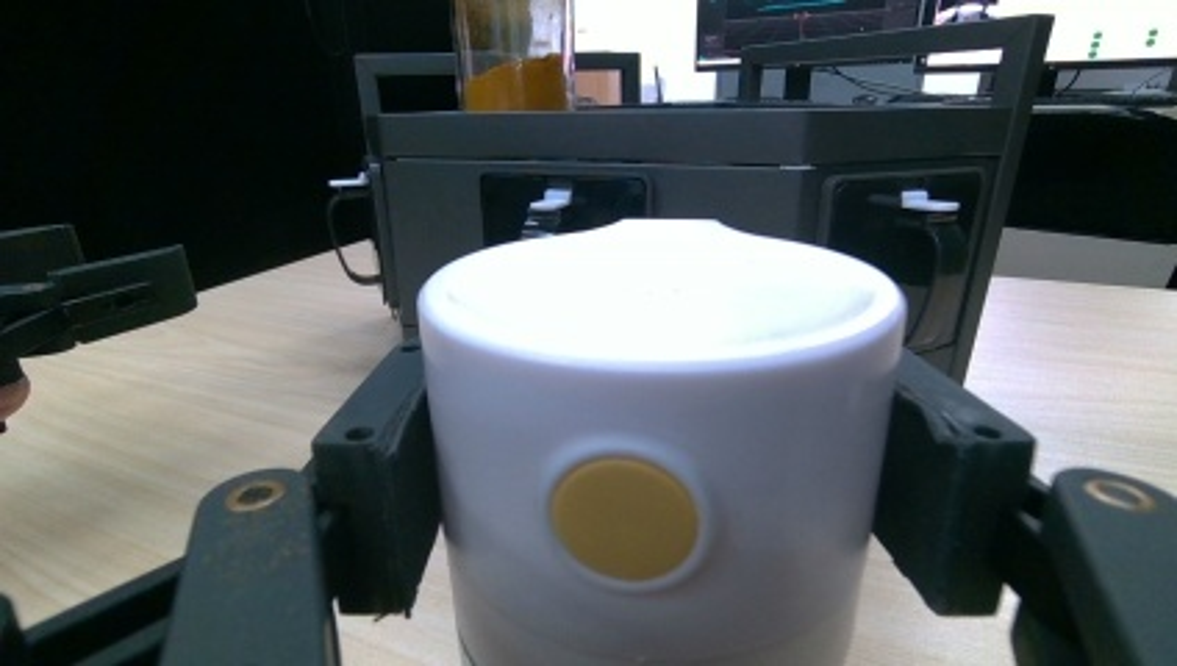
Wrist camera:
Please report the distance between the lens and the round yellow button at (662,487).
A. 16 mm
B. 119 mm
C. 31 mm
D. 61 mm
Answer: D
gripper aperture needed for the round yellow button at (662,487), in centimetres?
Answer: 1.5 cm
